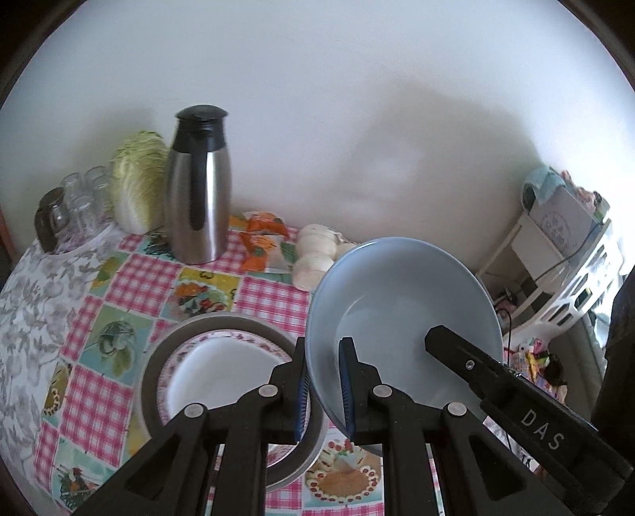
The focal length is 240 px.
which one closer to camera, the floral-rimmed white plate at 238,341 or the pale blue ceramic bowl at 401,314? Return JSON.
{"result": "pale blue ceramic bowl"}

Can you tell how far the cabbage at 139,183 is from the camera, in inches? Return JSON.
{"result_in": 12.2}

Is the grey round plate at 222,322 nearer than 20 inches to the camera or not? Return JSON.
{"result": true}

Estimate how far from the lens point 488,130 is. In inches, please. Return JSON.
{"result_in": 15.6}

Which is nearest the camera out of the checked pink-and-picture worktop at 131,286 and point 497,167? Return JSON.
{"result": "checked pink-and-picture worktop at 131,286"}

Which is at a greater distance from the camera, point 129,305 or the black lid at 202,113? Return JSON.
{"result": "point 129,305"}

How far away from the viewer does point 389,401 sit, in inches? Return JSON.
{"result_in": 2.8}

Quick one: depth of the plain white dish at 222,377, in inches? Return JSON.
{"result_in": 10.9}

